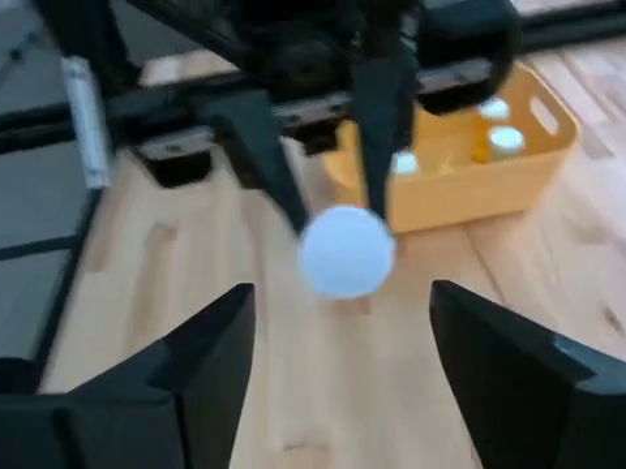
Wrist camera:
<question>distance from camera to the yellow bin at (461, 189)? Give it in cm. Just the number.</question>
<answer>33.2</answer>
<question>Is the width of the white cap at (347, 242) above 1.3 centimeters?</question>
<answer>Yep.</answer>
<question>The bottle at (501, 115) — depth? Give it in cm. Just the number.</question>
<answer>37.9</answer>
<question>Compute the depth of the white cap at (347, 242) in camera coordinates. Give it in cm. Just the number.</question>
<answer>12.0</answer>
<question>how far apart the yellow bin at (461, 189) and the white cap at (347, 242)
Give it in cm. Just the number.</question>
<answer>23.9</answer>
